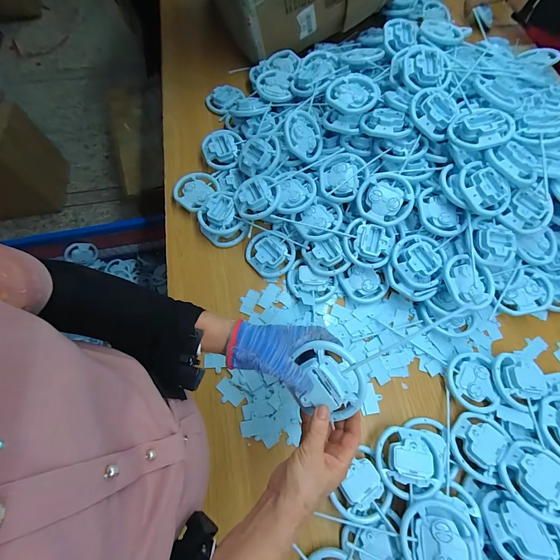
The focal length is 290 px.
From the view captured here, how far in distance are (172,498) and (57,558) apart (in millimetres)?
177

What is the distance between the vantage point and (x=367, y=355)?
567 mm

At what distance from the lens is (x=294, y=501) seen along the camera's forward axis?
0.949ft

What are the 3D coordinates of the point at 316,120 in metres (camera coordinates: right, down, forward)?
(0.082, -0.364, 0.660)

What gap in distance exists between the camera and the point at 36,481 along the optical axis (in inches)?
6.77

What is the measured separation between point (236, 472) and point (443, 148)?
73.0cm

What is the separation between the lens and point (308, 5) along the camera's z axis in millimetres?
749

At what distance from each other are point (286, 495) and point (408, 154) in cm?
61.3

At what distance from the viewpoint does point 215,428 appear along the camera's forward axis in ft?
1.731

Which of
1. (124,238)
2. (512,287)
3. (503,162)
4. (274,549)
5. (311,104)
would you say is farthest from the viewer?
(124,238)

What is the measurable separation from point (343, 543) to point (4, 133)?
78.82 inches

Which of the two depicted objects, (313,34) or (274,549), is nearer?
(274,549)

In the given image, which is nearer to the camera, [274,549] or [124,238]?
[274,549]

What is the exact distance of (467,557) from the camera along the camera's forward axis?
391 mm

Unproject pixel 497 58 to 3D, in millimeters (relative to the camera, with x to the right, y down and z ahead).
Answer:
(538, -549, 714)

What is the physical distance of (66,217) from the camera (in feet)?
5.413

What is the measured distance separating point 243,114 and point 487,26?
1.053 meters

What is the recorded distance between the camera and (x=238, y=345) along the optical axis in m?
0.350

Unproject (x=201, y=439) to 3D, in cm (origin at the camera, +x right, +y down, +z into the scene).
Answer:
(-10.3, 21.0, 37.8)

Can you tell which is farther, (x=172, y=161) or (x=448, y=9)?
(x=448, y=9)

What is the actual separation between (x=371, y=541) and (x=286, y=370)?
342 mm

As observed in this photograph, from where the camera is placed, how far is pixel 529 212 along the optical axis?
0.537 m

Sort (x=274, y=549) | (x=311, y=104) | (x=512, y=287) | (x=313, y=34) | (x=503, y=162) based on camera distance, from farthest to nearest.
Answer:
1. (x=313, y=34)
2. (x=311, y=104)
3. (x=512, y=287)
4. (x=503, y=162)
5. (x=274, y=549)
